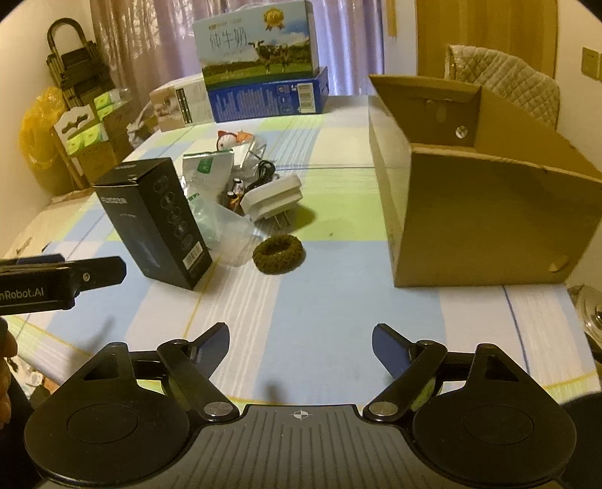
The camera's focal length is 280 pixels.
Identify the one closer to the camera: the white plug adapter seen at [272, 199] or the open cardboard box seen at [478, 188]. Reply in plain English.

For the white plug adapter seen at [272, 199] versus the open cardboard box seen at [478, 188], closer to the camera is the open cardboard box.

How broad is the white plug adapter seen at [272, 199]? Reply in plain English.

Width-wise, the white plug adapter seen at [272, 199] comes in at 3.6cm.

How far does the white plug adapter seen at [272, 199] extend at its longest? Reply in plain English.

Based on the photo, the length of the white plug adapter seen at [272, 199] is estimated at 6.9cm.

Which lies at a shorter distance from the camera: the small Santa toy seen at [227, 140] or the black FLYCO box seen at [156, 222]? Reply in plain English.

Of the small Santa toy seen at [227, 140] and the black FLYCO box seen at [156, 222], the shallower in depth is the black FLYCO box.

